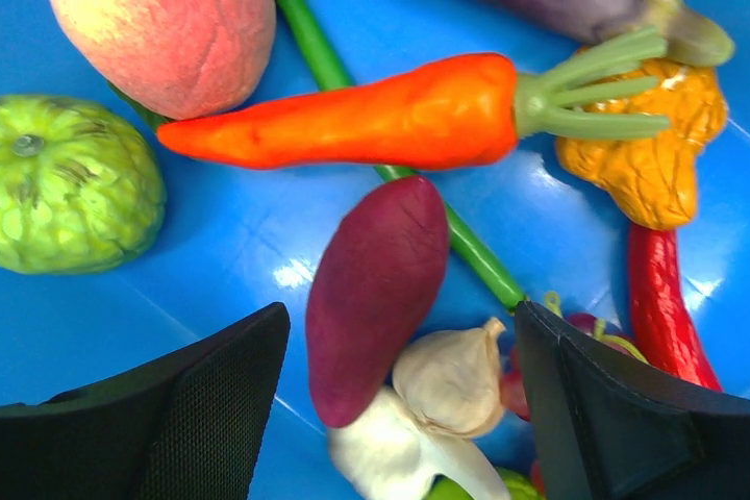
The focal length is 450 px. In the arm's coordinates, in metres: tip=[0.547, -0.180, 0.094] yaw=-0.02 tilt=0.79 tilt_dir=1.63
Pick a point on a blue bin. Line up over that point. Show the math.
Blue bin: at (73, 328)
Where the gripper would land: (407, 299)
Error right in the image ≈ -0.181 m
Error up in the image ≈ -0.028 m
Image right, in the arm's axes = (cos(yaw), sin(yaw)) = (cos(-0.02), sin(-0.02)) = (1.000, -0.020)
Image up, in the arm's axes = (-sin(yaw), cos(yaw)) = (0.020, 1.000)
Move = error right × image right + error up × image up = -0.181 × (1.000, -0.020) + (-0.028) × (0.020, 1.000) = (-0.182, -0.024) m
Goal = tip + move = (0.547, -0.180) + (-0.182, -0.024) = (0.365, -0.204) m
Length of the move = √((-0.182)² + (-0.024)²) = 0.184 m
Lined up to begin with (within 0.02 m)? 0.184 ≥ 0.02, so no
